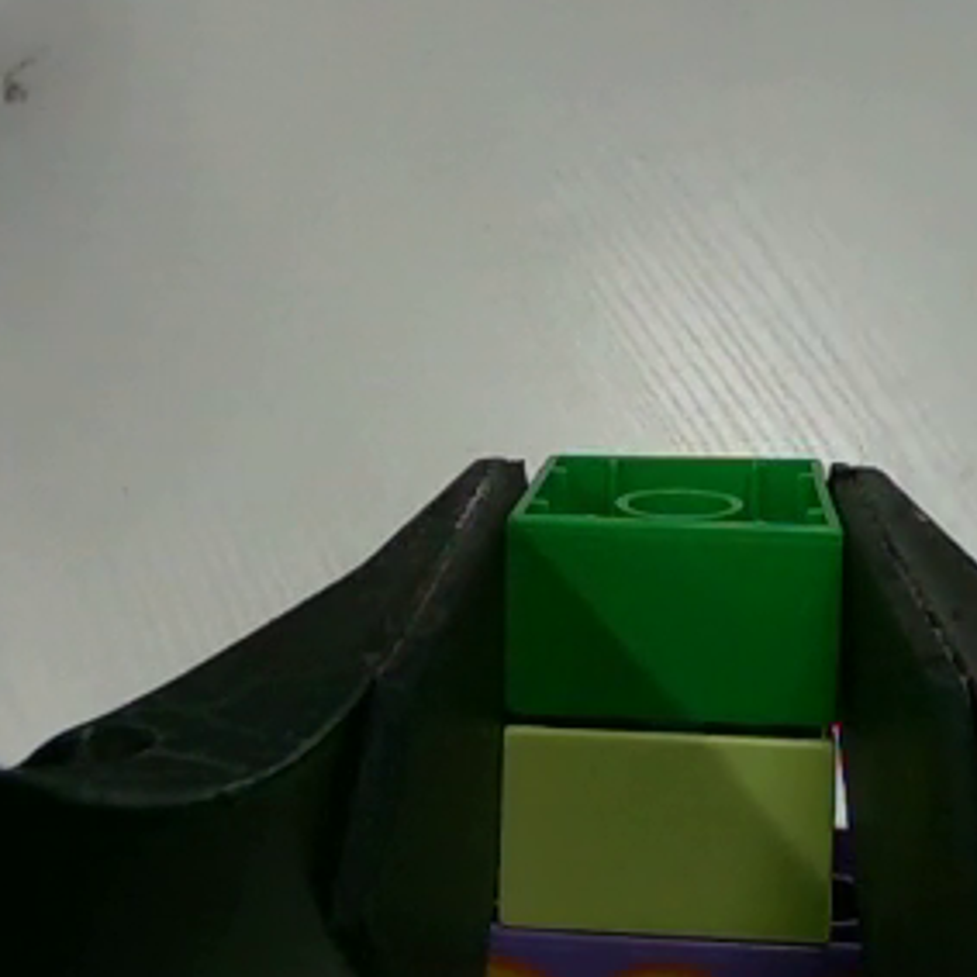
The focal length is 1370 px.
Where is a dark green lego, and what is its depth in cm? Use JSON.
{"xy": [671, 581], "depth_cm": 12.4}
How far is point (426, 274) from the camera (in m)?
0.376
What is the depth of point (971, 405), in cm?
35.4
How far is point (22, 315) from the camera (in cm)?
37.1
